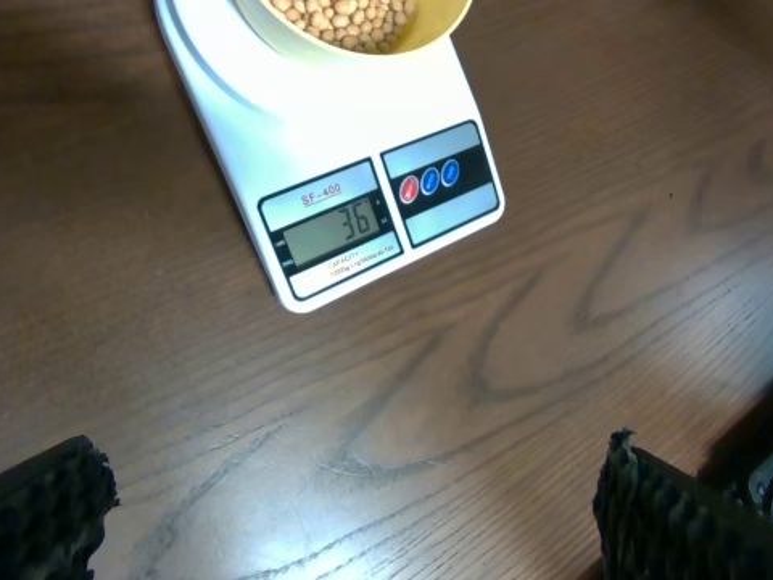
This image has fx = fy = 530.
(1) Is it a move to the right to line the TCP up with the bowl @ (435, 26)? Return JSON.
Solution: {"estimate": true}
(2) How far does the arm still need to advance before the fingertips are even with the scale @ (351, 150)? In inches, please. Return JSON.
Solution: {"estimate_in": 8.2}
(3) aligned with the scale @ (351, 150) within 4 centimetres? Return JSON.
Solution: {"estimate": true}
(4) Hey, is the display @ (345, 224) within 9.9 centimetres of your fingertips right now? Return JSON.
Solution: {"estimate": false}
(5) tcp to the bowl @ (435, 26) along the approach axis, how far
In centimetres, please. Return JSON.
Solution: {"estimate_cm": 19.6}
